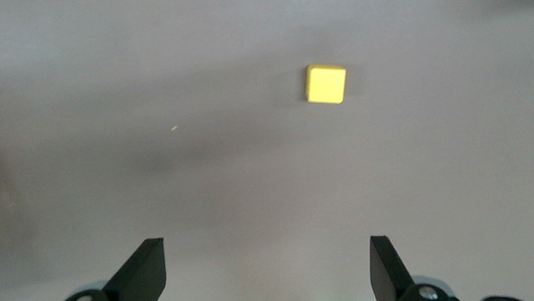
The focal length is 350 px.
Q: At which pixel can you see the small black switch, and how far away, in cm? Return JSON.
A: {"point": null, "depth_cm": null}
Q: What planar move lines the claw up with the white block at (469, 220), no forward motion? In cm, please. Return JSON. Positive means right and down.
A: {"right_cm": null, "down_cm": null}
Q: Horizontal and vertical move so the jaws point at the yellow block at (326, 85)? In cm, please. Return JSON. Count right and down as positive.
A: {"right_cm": 6.5, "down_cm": -6.4}
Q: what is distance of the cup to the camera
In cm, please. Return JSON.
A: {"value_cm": null}
